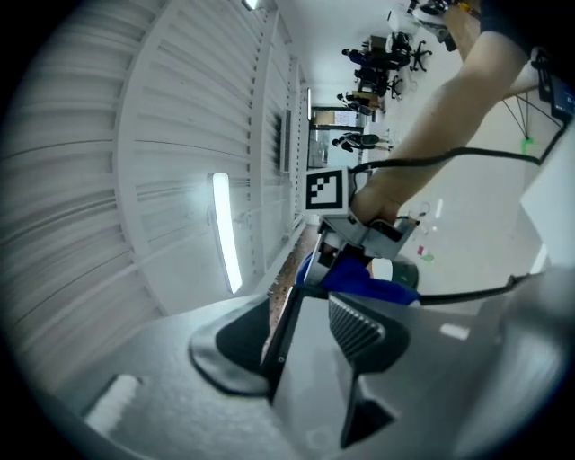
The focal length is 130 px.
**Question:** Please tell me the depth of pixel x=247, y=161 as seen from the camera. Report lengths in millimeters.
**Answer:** 1829 millimeters.

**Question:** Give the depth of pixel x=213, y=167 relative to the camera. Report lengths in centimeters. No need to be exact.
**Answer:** 125 centimeters.

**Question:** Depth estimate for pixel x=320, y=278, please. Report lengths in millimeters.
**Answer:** 196 millimeters.

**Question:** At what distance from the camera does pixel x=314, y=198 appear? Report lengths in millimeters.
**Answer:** 170 millimeters.

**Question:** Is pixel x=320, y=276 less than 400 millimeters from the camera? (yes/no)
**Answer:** Yes.

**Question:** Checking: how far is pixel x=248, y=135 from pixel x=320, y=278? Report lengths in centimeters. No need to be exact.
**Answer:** 222 centimeters.

